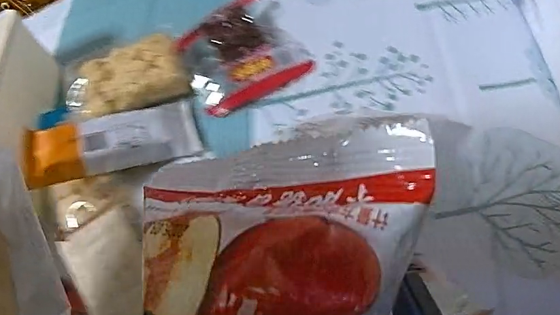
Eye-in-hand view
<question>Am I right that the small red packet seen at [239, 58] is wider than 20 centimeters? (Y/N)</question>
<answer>N</answer>
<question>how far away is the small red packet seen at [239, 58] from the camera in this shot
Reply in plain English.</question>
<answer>29.8 centimeters, roughly.</answer>
